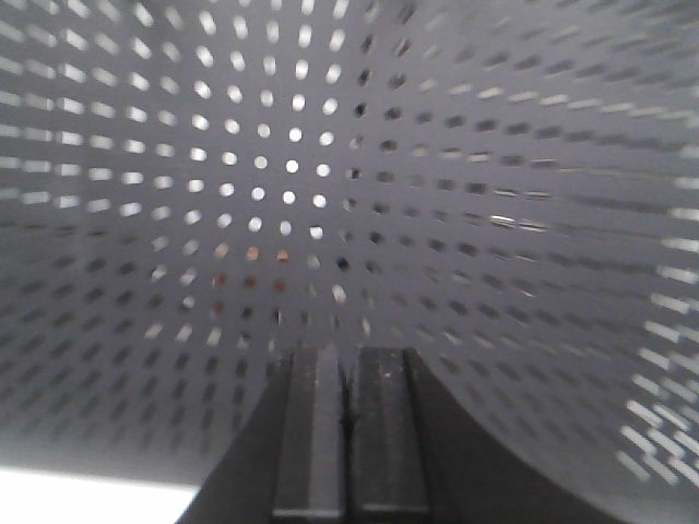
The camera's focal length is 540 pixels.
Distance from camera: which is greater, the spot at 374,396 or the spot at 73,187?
the spot at 73,187

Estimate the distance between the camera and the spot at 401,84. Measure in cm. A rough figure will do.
28 centimeters

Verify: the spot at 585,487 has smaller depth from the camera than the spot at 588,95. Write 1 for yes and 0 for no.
0

